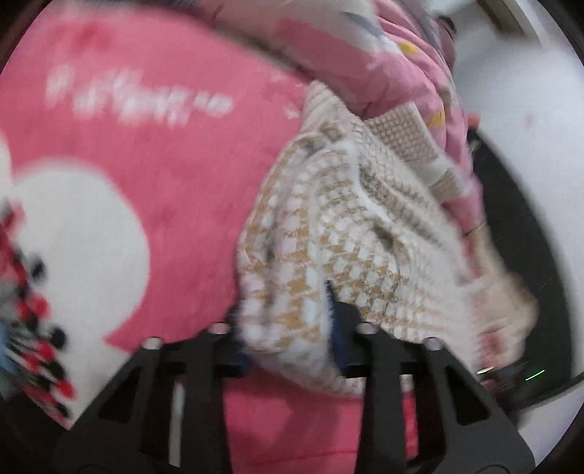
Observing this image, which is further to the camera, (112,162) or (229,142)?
(229,142)

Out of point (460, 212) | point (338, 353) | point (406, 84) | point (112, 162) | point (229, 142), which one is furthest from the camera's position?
point (460, 212)

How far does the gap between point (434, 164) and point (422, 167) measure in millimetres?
25

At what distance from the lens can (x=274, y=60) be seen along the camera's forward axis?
34.9 centimetres

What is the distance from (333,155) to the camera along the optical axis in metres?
0.16

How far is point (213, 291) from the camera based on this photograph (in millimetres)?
106

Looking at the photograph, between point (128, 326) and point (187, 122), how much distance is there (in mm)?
147

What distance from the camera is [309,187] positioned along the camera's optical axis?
138 millimetres

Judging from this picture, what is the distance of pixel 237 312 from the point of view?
9.2 cm

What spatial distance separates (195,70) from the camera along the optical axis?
0.604 ft

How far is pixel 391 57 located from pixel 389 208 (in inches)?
13.73

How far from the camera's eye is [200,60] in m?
0.20

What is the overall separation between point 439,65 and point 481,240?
1.842ft

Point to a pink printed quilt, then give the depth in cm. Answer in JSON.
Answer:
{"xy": [365, 47], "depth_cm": 28.4}

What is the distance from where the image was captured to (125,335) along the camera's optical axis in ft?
0.23

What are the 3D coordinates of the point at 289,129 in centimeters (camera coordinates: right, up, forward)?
(-0.4, 11.1, 22.4)

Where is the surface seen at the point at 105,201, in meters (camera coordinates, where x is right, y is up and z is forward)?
(-0.099, 0.016, 0.087)

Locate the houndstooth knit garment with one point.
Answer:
(339, 226)

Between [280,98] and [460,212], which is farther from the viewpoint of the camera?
[460,212]
